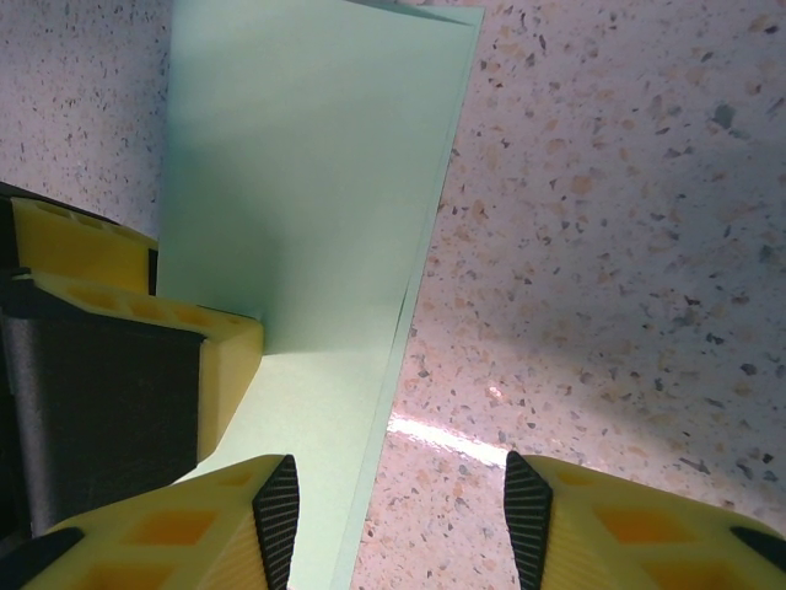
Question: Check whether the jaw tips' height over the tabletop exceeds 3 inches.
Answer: no

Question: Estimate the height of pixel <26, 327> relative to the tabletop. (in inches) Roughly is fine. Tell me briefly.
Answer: It's 3 inches up.

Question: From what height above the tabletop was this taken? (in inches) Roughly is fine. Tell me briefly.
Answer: The camera is at 4 inches.

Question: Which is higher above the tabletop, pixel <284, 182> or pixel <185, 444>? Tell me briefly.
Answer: It's pixel <185, 444>.

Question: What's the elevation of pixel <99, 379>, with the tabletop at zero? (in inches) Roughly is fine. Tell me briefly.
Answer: It's 3 inches up.

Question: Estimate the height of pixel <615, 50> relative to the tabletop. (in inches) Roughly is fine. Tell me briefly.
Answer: Its height is 0 inches.

